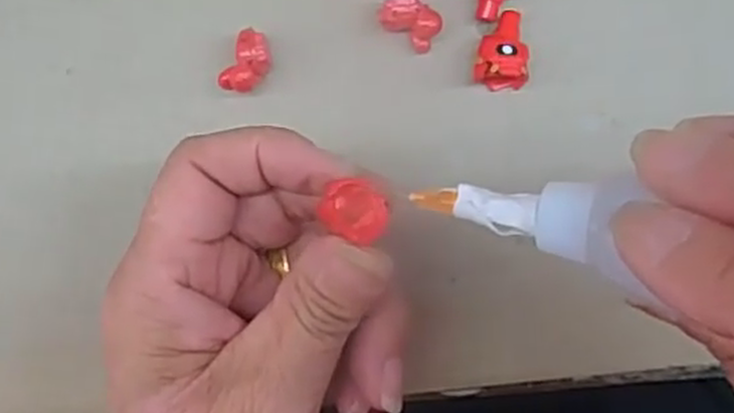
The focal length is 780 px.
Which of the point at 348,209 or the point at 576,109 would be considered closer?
the point at 348,209

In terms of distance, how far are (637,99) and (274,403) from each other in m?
0.154

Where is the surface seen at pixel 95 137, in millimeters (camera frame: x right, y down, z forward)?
(-91, -23, 251)

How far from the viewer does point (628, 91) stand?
10.42 inches

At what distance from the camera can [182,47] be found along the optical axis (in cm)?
25.5

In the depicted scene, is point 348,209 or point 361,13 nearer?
point 348,209

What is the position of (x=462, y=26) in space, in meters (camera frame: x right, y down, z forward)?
(0.031, -0.061, 0.265)

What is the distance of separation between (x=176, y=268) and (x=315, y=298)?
0.036 meters

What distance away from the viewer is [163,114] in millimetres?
254

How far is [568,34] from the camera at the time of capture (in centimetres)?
26.5

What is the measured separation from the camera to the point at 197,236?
0.650ft

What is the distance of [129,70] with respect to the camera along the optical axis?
0.253m

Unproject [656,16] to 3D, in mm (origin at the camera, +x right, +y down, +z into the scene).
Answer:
(94, -64, 268)

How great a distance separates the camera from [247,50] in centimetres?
24.5

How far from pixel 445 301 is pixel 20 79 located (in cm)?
16.0

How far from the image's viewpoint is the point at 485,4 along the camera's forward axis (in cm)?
26.1

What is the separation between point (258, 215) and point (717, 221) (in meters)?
0.115

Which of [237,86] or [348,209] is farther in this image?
[237,86]

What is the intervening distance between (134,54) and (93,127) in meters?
0.028

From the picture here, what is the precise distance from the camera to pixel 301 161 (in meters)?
0.200

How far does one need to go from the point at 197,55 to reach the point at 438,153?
0.284 ft
